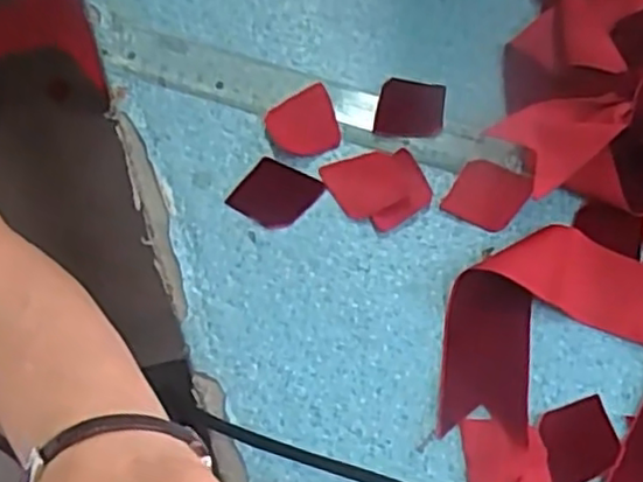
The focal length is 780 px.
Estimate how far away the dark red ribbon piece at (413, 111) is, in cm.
39.5
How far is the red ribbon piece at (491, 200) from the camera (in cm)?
37.4
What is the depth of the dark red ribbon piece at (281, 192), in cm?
37.1
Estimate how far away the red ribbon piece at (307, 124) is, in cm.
38.5
